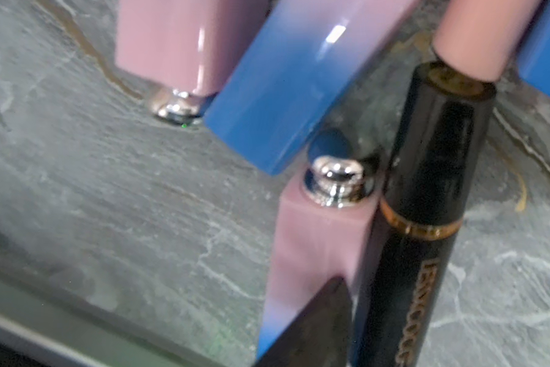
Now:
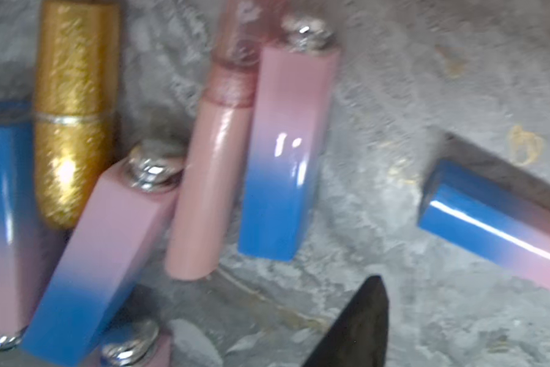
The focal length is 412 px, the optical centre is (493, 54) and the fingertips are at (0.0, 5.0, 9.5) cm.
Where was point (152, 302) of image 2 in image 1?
[372, 117]
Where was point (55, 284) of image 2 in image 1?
[272, 28]
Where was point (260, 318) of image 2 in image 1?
[517, 181]
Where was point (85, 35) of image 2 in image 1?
out of view
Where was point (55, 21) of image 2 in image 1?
out of view
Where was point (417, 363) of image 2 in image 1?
out of view
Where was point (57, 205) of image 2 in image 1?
out of view
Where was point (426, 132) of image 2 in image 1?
out of view
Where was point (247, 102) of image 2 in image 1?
out of view
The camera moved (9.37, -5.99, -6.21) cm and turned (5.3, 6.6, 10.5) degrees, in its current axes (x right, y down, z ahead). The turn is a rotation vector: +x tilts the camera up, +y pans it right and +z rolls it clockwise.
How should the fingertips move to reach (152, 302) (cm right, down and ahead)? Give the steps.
Same point in image 1: (372, 117)
Lens distortion: small
With the camera's turn undone = (372, 117) rotated by (-5.3, -6.6, -10.5) degrees = (334, 187)
Parallax in x = 334 - 152 = 182 px
Pixels from centre = 334 - 493 = -159 px
Depth = (focal length · move right - pixels from centre · move ahead) / parallax = (412 · 9.37 - (-159) · (-6.21)) / 182 = (3860.44 - 987.39) / 182 = 2873.05 / 182 = 15.8 cm
Right of the camera ≈ -13.1 cm
Down from the camera ≈ 8.9 cm
Offset = (right, down, depth) - fingertips = (-13.1, 8.9, 15.8) - (0.0, 5.0, 9.5) = (-13.1, 3.9, 6.3) cm
Would the fingertips close on that exact spot? no
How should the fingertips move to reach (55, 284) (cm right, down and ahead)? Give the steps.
Same point in image 1: (272, 28)
Lens distortion: small, but non-square pixels can throw off triangulation
Depth by eye ≈ 13.5 cm
Right of the camera ≈ -14.4 cm
Down from the camera ≈ 7.1 cm
Offset = (right, down, depth) - fingertips = (-14.4, 7.1, 13.5) - (0.0, 5.0, 9.5) = (-14.4, 2.1, 4.0) cm
Would the fingertips close on that exact spot? no
